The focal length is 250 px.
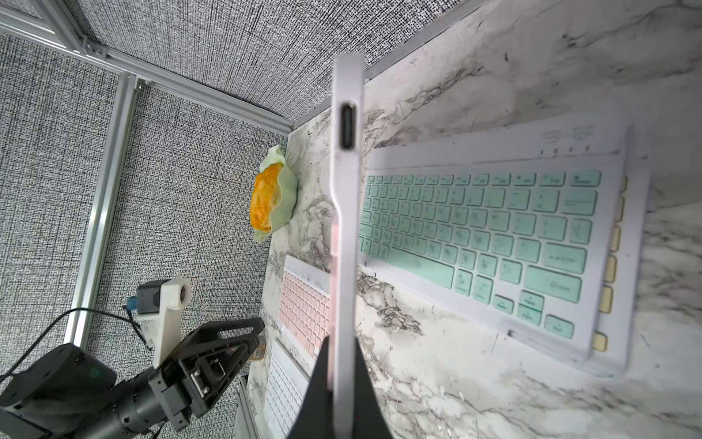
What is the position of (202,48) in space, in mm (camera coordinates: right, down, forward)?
(-293, -321, 513)

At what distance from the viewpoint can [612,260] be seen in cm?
14.9

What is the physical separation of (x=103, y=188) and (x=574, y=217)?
2.713ft

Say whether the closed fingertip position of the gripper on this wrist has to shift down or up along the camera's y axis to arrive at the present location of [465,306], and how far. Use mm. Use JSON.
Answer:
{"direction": "down", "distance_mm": 26}

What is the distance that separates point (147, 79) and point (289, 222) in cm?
47.3

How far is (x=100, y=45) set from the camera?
54.3 centimetres

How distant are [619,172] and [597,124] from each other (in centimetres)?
3.4

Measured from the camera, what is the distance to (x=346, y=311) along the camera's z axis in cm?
6.2

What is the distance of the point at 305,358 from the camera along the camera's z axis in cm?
44.6

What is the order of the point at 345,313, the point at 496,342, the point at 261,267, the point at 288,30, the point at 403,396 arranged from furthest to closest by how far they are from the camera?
the point at 261,267
the point at 288,30
the point at 403,396
the point at 496,342
the point at 345,313

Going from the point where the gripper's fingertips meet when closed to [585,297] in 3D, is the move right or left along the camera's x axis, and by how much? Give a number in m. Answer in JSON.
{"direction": "right", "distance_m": 0.153}

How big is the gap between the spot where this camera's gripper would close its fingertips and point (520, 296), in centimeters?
16.1

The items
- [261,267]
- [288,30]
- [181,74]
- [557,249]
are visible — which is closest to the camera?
[557,249]

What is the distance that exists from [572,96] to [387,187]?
19.3 centimetres

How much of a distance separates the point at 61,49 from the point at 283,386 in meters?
0.82

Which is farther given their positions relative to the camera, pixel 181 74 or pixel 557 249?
pixel 181 74

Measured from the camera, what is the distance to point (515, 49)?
8.62 inches

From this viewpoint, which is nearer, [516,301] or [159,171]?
[516,301]

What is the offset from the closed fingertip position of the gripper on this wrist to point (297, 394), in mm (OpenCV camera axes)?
(-83, 258, 352)

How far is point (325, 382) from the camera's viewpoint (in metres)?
0.07

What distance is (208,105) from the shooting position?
2.263 feet

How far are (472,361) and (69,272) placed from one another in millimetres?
819

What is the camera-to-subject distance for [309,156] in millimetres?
588

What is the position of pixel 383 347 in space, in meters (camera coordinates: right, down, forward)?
(0.050, 0.150, 0.295)

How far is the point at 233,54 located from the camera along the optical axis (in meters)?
0.52

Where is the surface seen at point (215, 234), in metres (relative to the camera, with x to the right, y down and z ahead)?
(-0.371, 0.058, 0.723)

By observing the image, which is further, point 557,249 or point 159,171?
point 159,171
